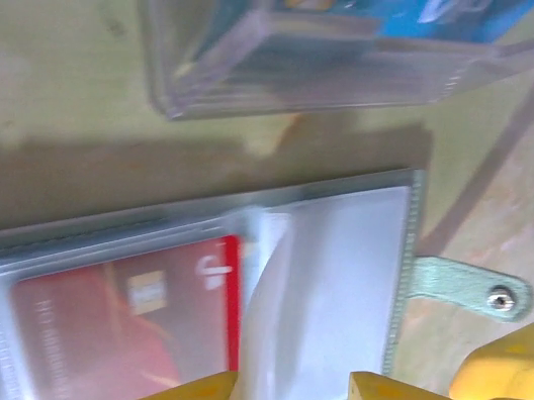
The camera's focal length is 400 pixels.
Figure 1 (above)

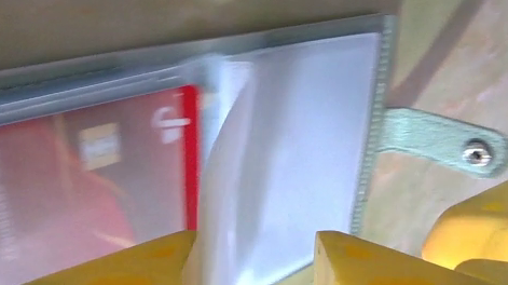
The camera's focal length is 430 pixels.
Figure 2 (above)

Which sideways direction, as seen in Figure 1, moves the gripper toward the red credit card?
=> Left
